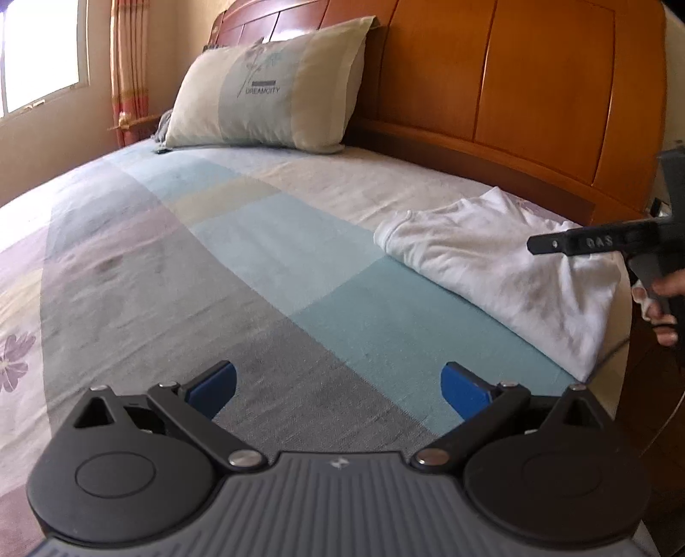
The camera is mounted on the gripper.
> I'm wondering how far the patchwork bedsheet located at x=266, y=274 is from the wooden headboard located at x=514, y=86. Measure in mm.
555
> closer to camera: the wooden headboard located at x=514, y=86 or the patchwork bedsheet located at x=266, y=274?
patchwork bedsheet
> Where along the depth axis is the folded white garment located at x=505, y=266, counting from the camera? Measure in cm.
29.2
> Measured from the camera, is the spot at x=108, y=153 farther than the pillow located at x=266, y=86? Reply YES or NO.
YES
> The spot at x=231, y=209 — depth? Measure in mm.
452
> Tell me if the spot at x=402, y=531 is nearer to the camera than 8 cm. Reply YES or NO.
YES
